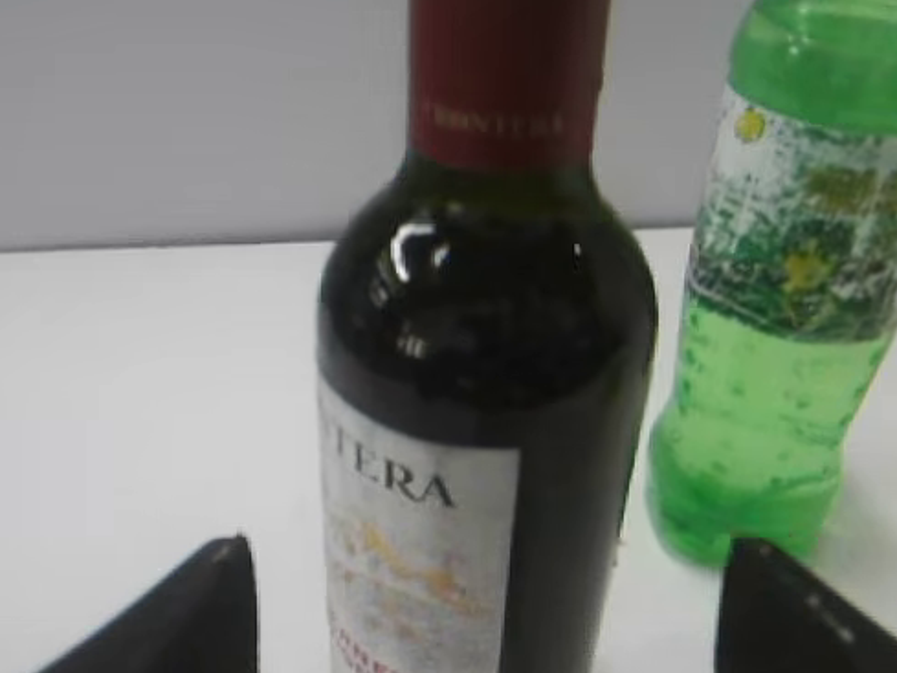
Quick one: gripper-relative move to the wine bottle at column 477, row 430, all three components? Left 0.2 cm / up 1.4 cm / forward 2.6 cm.
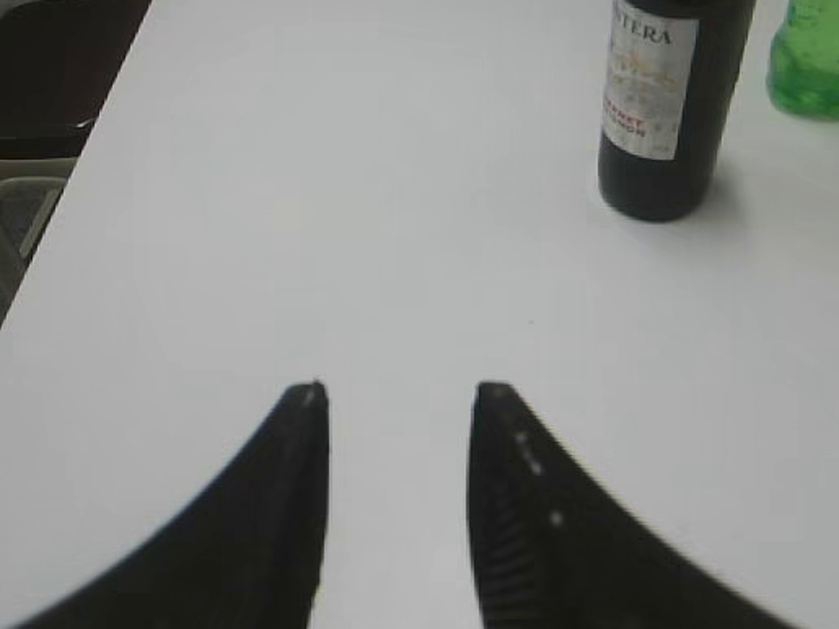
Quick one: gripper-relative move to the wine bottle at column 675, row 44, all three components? Right 13.1 cm / up 2.2 cm / forward 27.8 cm.
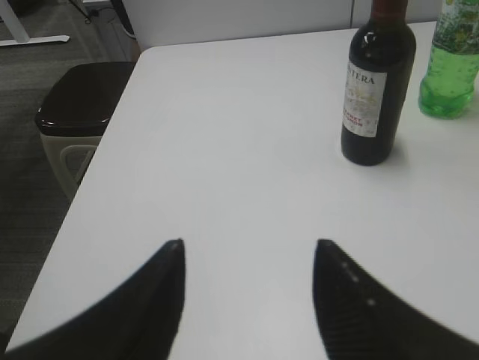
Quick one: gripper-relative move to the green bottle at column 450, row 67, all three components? Right 24.6 cm / up 2.9 cm / forward 36.0 cm.
